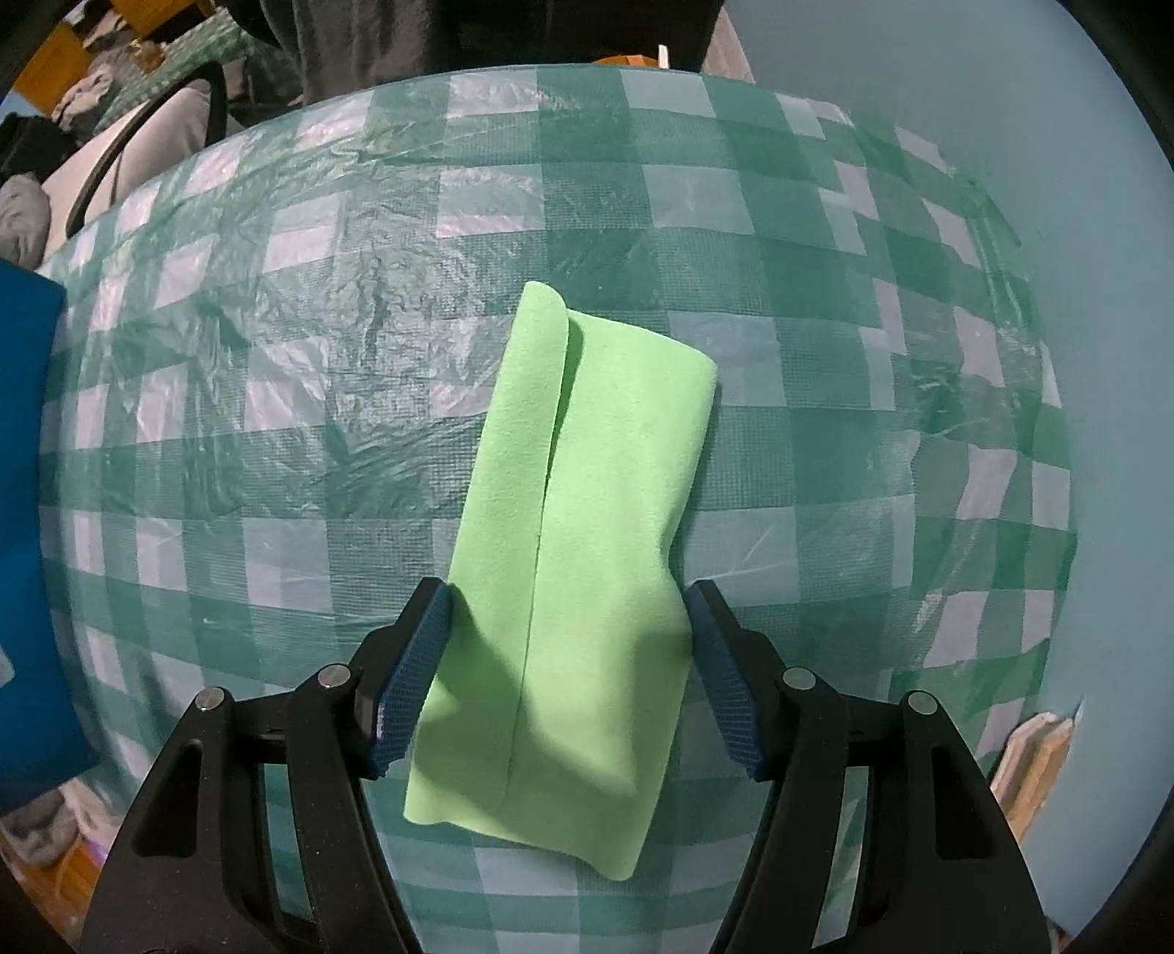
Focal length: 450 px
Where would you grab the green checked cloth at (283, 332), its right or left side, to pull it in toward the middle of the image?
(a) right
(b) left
(a)
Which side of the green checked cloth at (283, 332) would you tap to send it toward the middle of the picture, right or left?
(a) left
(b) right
(a)
